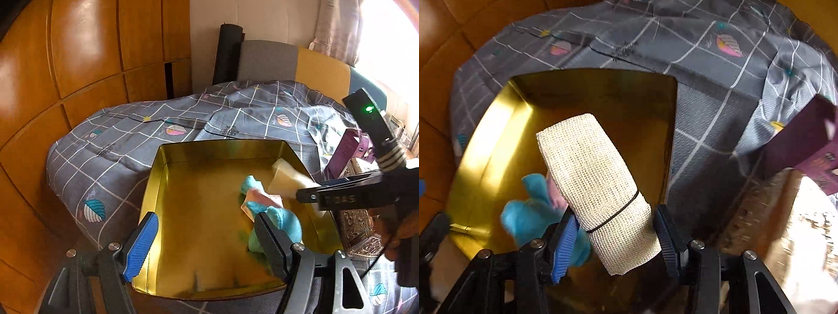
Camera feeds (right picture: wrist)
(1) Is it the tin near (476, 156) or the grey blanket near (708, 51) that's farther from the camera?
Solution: The grey blanket is the more distant one.
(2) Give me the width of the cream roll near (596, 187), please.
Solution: roughly 4.1 cm
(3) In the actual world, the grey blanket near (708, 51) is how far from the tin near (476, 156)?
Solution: Somewhere around 45.4 cm.
